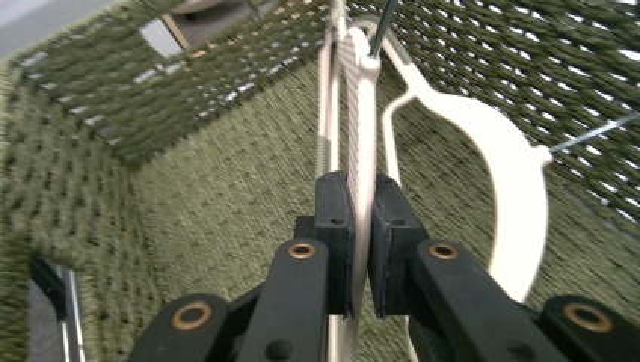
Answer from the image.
is the surface at (556, 104) further away than 0.12 meters from cam
yes

How far is the surface at (292, 24) located from the surface at (556, 104) in m?
0.219

Along the viewing direction, how far away is the surface at (427, 156) in m?
0.235

Distance, the surface at (166, 115) to the surface at (5, 255) in m?
0.184

Which lies at a shorter distance from the camera: the surface at (272, 65) or the surface at (417, 192)?
surface at (417, 192)

Please report the distance between the lens and the surface at (166, 115). (Unit: m)
0.287

Is the surface at (5, 255) set back farther from the camera than the surface at (292, 24)?
no

Estimate the true distance between the surface at (417, 192) and the surface at (272, 65). (Unit: m)
0.185

